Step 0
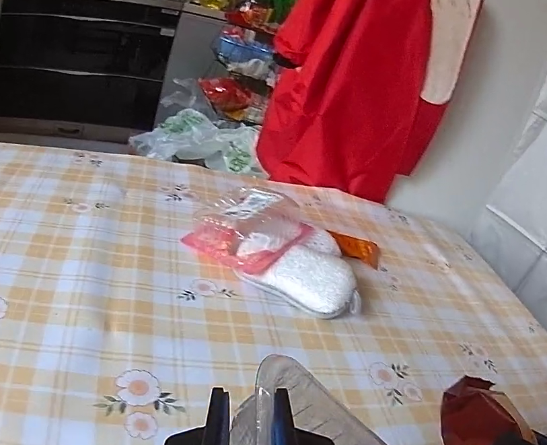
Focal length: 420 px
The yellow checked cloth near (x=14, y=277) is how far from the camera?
14.9 in.
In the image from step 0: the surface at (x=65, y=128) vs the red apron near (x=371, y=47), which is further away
The surface at (x=65, y=128).
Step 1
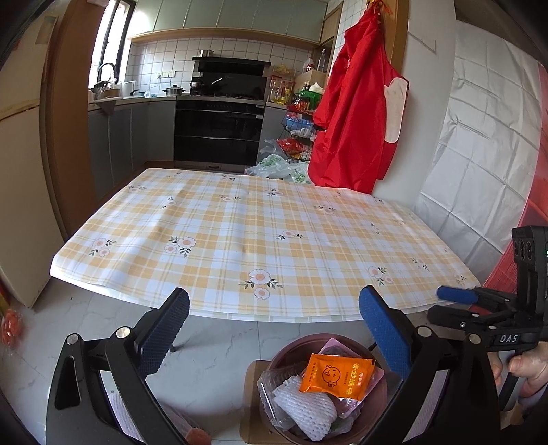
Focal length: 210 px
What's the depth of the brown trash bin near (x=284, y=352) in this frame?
14.1 in.
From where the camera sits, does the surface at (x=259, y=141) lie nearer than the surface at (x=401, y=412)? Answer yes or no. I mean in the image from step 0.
No.
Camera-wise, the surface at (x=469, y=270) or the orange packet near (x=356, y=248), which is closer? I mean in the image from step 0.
The orange packet near (x=356, y=248).
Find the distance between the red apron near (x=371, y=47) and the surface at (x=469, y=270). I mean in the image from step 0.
19.2 in.
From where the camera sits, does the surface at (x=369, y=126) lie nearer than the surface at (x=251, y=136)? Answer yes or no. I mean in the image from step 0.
Yes.
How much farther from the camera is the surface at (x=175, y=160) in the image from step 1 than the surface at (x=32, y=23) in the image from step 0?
16.8 in.
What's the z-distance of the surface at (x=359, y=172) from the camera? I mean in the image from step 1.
31.9 in.
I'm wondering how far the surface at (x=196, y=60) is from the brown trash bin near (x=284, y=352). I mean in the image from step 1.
108.3 in.
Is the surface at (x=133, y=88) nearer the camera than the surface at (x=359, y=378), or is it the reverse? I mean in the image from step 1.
The surface at (x=359, y=378).
